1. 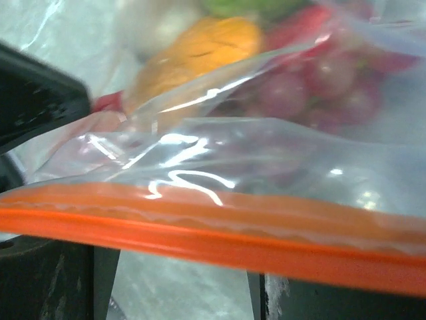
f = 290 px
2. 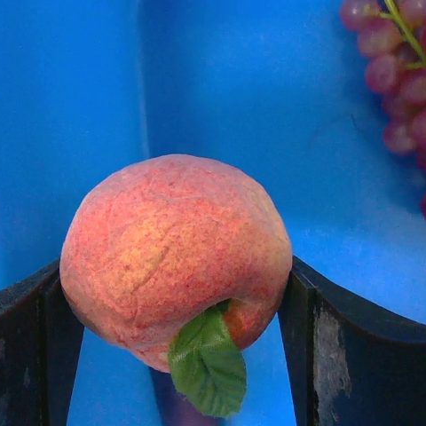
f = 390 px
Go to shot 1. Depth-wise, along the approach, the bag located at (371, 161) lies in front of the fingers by 6 millimetres.
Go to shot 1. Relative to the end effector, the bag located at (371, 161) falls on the right.
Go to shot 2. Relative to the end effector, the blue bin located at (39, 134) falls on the left.
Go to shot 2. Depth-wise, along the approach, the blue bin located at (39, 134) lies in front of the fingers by 23 millimetres.
